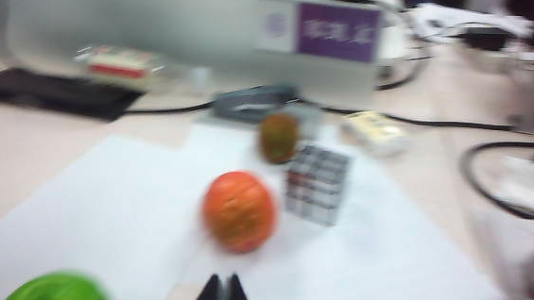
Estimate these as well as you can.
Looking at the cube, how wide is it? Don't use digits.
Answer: six centimetres
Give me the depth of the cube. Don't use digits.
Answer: forty-five centimetres
